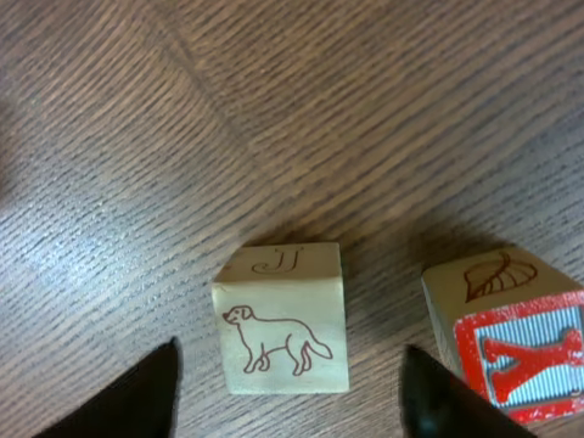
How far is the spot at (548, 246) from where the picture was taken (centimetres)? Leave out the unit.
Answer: 11.0
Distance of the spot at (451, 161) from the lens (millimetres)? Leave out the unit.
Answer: 107
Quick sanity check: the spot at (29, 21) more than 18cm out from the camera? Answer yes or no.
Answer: No.
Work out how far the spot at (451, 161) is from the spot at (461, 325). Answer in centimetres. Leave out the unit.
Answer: 4.5
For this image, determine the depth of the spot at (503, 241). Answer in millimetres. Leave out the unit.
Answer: 111
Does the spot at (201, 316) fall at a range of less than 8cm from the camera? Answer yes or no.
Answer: No.
